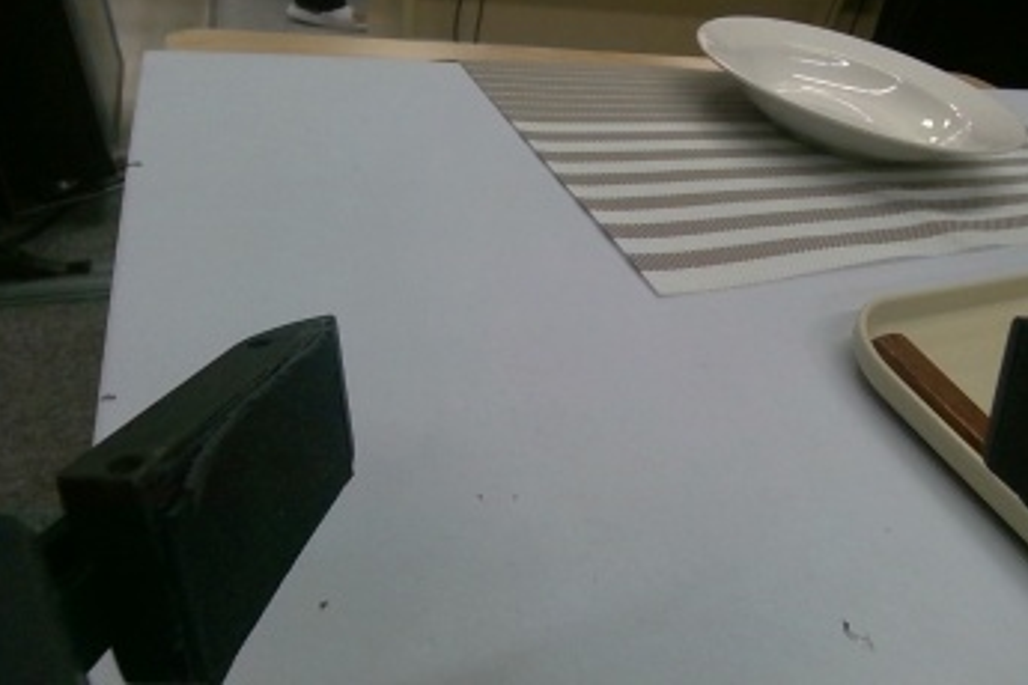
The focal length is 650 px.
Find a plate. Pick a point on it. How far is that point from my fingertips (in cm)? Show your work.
Where the fingertips would meet: at (656, 339), depth ≈ 11.2 cm
Plate: at (862, 90), depth ≈ 47.2 cm
Ahead = object depth − fingertip depth = 47.2 − 11.2 = 36.0 cm
Right of the fingertips ≈ 18.3 cm
Down from the fingertips ≈ -17.6 cm
Total distance = √(ahead² + right² + down²) = √(36.0² + 18.3² + (-17.6)²) = 44.1 cm
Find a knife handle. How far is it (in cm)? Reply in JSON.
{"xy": [928, 388], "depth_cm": 20.7}
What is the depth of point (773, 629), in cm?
15.0
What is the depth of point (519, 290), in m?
0.229
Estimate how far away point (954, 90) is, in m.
0.454
